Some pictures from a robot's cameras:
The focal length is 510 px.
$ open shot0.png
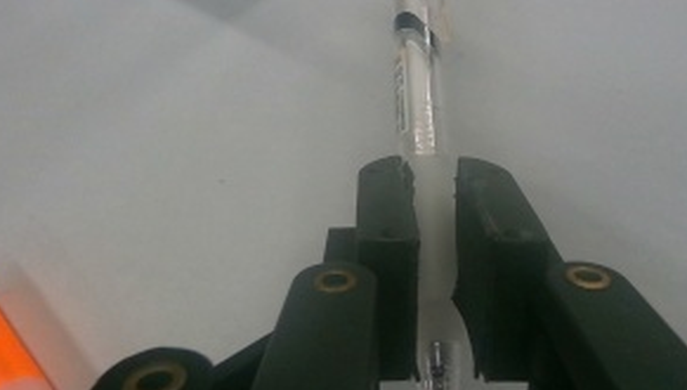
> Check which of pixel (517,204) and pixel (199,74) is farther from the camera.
pixel (199,74)
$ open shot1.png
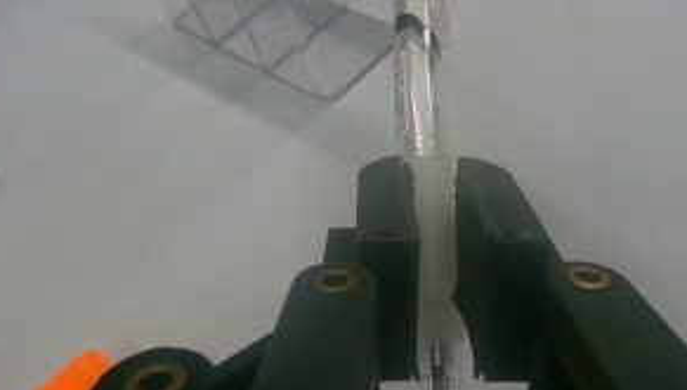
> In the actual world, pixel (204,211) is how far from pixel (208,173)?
roughly 0.8 in
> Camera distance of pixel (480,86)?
roughly 8.7 in
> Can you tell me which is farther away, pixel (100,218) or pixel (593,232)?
pixel (100,218)
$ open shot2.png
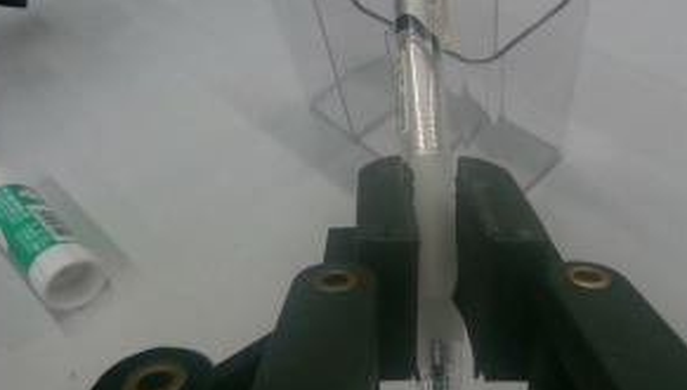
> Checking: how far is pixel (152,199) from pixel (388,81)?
roughly 5.5 in
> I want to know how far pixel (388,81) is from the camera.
roughly 7.7 in
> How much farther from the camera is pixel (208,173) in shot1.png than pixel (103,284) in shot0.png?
3.1 in
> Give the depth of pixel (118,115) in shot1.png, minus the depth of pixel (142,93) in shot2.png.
-2.5 in
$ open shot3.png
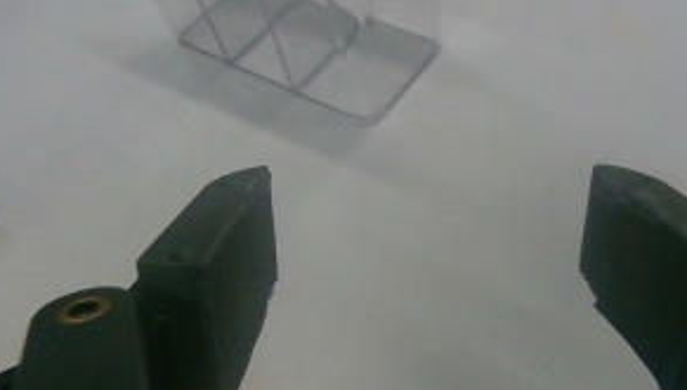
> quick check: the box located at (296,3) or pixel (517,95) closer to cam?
the box located at (296,3)
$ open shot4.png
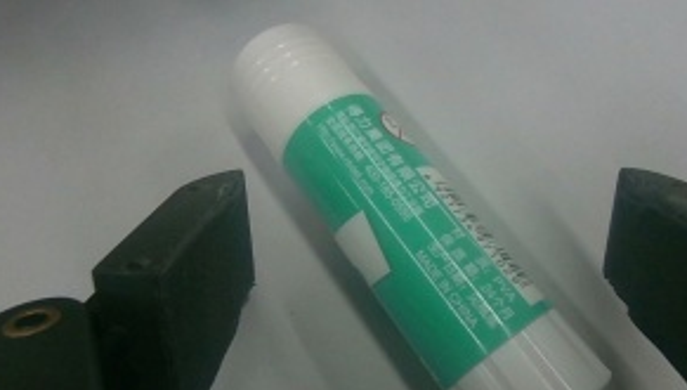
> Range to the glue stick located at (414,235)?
roughly 3.4 in
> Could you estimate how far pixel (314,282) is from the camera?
roughly 4.4 in
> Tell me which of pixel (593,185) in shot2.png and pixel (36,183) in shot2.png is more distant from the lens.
pixel (36,183) in shot2.png
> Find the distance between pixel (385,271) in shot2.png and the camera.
roughly 3.2 in
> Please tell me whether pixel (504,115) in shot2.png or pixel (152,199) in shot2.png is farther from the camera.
pixel (152,199) in shot2.png
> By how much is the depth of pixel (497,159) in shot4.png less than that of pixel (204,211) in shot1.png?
3.7 in
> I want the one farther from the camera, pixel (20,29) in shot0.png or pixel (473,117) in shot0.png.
pixel (20,29) in shot0.png
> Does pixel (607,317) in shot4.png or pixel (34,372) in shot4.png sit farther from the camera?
pixel (607,317) in shot4.png
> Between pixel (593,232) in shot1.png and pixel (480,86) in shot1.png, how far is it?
roughly 3.3 in
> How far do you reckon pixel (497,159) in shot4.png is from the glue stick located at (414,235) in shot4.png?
roughly 1.7 in
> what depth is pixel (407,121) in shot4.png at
roughly 5.0 in
